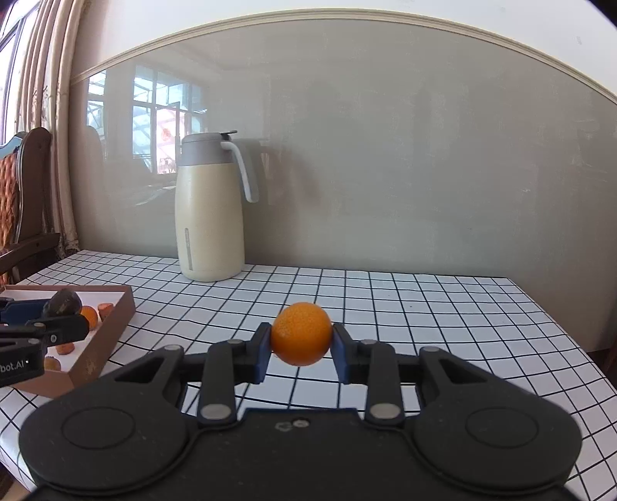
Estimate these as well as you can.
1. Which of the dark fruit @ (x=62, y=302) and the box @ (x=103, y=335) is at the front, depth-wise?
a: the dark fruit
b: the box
a: the dark fruit
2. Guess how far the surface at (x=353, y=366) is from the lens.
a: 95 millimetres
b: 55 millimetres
a: 95 millimetres
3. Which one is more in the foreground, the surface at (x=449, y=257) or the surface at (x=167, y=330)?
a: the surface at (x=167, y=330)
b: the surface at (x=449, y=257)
a: the surface at (x=167, y=330)
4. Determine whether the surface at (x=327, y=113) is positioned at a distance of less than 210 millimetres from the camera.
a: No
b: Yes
a: No
